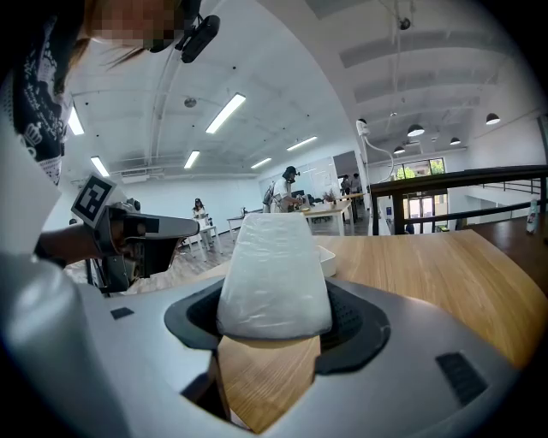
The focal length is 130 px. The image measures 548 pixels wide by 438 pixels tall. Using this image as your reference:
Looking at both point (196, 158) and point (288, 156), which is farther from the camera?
point (288, 156)

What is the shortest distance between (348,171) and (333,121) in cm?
201.6

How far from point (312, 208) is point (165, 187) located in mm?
5359

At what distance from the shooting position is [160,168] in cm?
352.5

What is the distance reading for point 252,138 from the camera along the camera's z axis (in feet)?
14.90

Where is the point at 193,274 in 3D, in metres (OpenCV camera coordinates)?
(-1.566, 1.149, 2.161)

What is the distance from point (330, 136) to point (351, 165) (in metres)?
1.44

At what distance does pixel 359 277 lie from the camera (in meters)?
0.34

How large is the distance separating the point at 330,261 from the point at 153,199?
5.89 m

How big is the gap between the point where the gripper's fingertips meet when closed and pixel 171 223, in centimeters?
14.5

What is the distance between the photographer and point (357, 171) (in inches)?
167.16

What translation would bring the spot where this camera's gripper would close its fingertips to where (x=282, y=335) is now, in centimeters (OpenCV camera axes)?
(1.1, 1.6, -4.9)

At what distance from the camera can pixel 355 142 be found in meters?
3.98

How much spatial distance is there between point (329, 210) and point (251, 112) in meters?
3.47

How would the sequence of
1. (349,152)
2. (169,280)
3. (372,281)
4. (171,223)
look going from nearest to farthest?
1. (171,223)
2. (372,281)
3. (169,280)
4. (349,152)

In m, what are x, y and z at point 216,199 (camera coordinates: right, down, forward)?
(-2.571, -0.684, 5.421)

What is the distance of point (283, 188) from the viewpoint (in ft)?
6.93

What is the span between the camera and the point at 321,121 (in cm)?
401.5

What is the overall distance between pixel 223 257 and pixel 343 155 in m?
5.29

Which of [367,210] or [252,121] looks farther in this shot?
[367,210]

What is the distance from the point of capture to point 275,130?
4356 millimetres

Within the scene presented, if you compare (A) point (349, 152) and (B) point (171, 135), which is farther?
(A) point (349, 152)

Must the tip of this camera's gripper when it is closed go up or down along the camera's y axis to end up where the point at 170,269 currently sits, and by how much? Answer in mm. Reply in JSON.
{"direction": "down", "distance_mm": 1243}

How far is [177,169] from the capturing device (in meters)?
4.15

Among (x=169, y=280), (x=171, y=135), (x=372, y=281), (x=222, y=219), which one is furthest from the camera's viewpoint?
(x=222, y=219)

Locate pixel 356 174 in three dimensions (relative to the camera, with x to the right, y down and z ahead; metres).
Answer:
(3.075, -1.544, 4.272)

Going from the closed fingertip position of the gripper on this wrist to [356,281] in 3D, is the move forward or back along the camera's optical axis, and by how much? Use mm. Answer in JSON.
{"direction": "forward", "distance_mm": 217}
